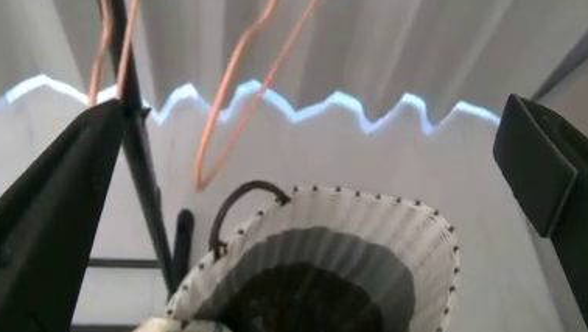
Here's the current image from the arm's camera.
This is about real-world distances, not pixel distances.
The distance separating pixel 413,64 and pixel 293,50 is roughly 0.306 m.
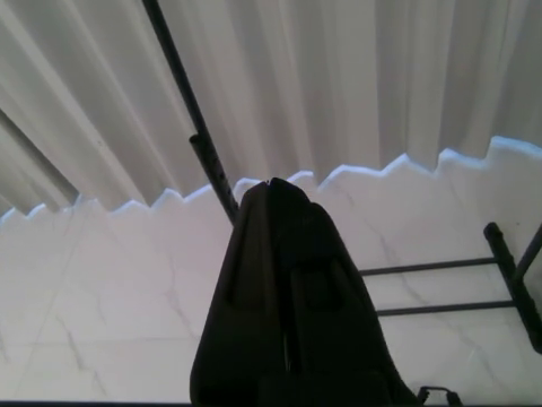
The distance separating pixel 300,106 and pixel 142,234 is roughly 0.834 m.
